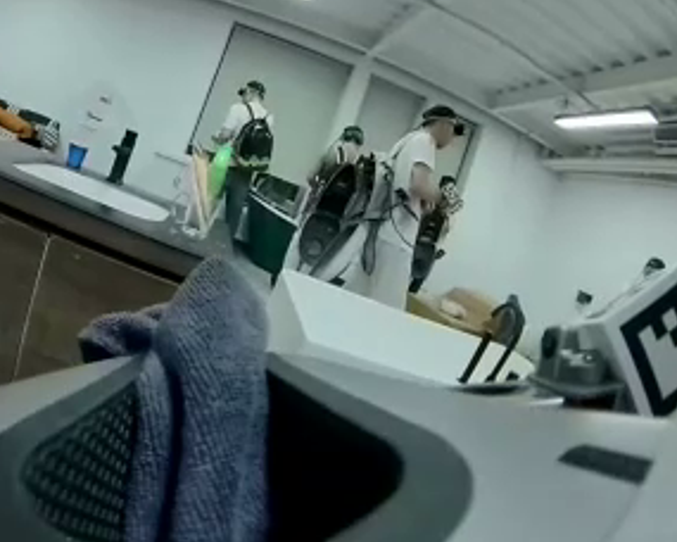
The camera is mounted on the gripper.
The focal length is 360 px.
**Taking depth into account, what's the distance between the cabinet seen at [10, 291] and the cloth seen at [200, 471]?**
0.85 m.

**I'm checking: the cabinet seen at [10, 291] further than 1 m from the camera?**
No.

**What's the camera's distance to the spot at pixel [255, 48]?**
3.74 m.

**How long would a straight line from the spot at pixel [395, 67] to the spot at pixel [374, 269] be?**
3.30 m.

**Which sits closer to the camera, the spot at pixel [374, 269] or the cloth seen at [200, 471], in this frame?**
The cloth seen at [200, 471].

